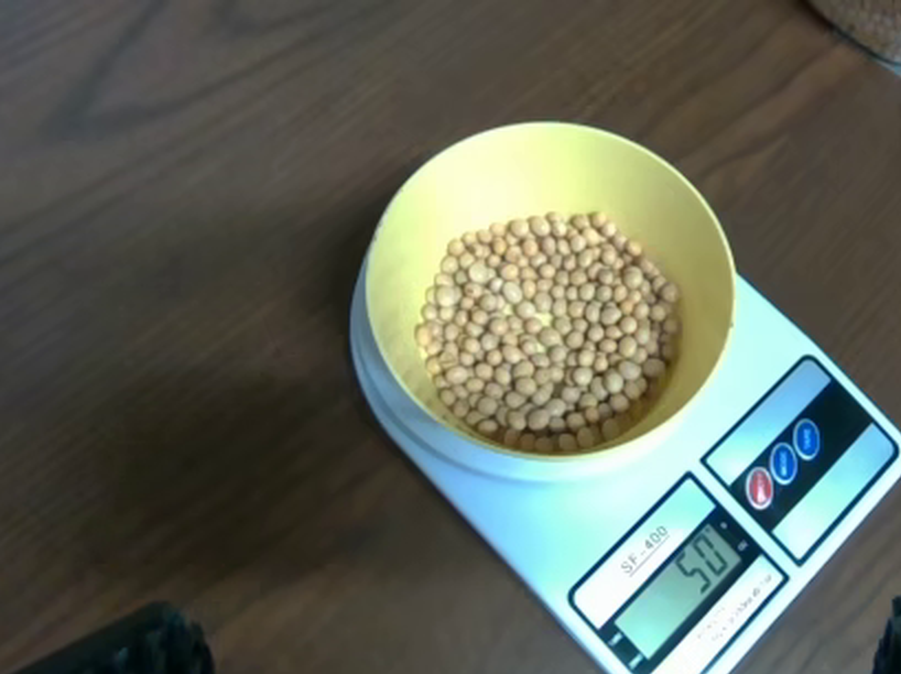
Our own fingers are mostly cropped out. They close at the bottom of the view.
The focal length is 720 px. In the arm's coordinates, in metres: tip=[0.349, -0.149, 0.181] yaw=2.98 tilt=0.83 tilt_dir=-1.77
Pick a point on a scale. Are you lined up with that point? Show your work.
Scale: at (496, 529)
Where the gripper would land if it went straight down: (521, 669)
Gap right in the image ≈ -0.010 m
Gap up in the image ≈ 0.049 m
Image right, in the arm's axes = (cos(yaw), sin(yaw)) = (cos(2.98), sin(2.98)) = (-0.987, 0.161)
Image up, in the arm's axes = (-sin(yaw), cos(yaw)) = (-0.161, -0.987)
Move = gap right × image right + gap up × image up = -0.010 × (-0.987, 0.161) + 0.049 × (-0.161, -0.987) = (0.002, -0.050) m
Goal = tip + move = (0.349, -0.149) + (0.002, -0.050) = (0.351, -0.199) m
Distance to move = √(0.002² + (-0.050)²) = 0.050 m
Lined up (within 0.02 m)? 0.050 ≥ 0.02, so no
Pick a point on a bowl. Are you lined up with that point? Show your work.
Bowl: at (706, 263)
Where the gripper would land if it went straight down: (521, 669)
Gap right in the image ≈ 0.061 m
Gap up in the image ≈ 0.135 m
Image right, in the arm's axes = (cos(yaw), sin(yaw)) = (cos(2.98), sin(2.98)) = (-0.987, 0.161)
Image up, in the arm's axes = (-sin(yaw), cos(yaw)) = (-0.161, -0.987)
Move = gap right × image right + gap up × image up = 0.061 × (-0.987, 0.161) + 0.135 × (-0.161, -0.987) = (-0.082, -0.123) m
Goal = tip + move = (0.349, -0.149) + (-0.082, -0.123) = (0.267, -0.272) m
Distance to move = √((-0.082)² + (-0.123)²) = 0.148 m
Lined up (within 0.02 m)? 0.148 ≥ 0.02, so no
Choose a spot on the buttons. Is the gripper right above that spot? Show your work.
Buttons: at (785, 461)
Where the gripper would land if it went straight down: (521, 669)
Gap right in the image ≈ 0.104 m
Gap up in the image ≈ 0.080 m
Image right, in the arm's axes = (cos(yaw), sin(yaw)) = (cos(2.98), sin(2.98)) = (-0.987, 0.161)
Image up, in the arm's axes = (-sin(yaw), cos(yaw)) = (-0.161, -0.987)
Move = gap right × image right + gap up × image up = 0.104 × (-0.987, 0.161) + 0.080 × (-0.161, -0.987) = (-0.116, -0.062) m
Goal = tip + move = (0.349, -0.149) + (-0.116, -0.062) = (0.233, -0.211) m
Distance to move = √((-0.116)² + (-0.062)²) = 0.132 m
Lined up (within 0.02 m)? 0.132 ≥ 0.02, so no
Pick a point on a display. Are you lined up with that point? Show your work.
Display: at (686, 578)
Where the gripper would land if it went straight down: (521, 669)
Gap right in the image ≈ 0.061 m
Gap up in the image ≈ 0.033 m
Image right, in the arm's axes = (cos(yaw), sin(yaw)) = (cos(2.98), sin(2.98)) = (-0.987, 0.161)
Image up, in the arm's axes = (-sin(yaw), cos(yaw)) = (-0.161, -0.987)
Move = gap right × image right + gap up × image up = 0.061 × (-0.987, 0.161) + 0.033 × (-0.161, -0.987) = (-0.066, -0.023) m
Goal = tip + move = (0.349, -0.149) + (-0.066, -0.023) = (0.283, -0.172) m
Distance to move = √((-0.066)² + (-0.023)²) = 0.070 m
Lined up (within 0.02 m)? 0.070 ≥ 0.02, so no
